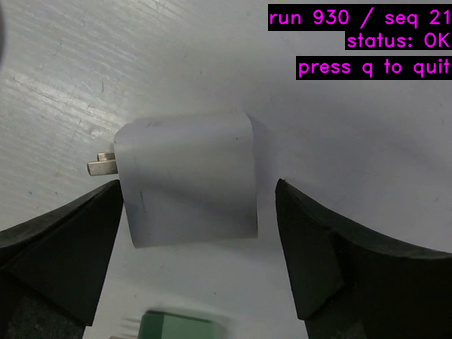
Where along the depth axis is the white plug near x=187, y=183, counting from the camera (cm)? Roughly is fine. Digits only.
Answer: 13
